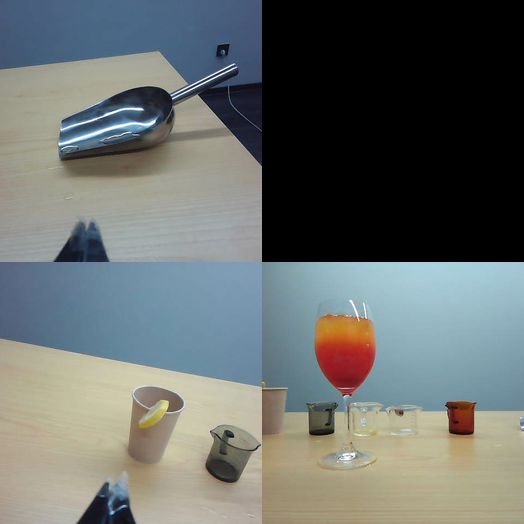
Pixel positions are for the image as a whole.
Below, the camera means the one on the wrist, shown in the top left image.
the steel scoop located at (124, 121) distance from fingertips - 26.8 centimetres.
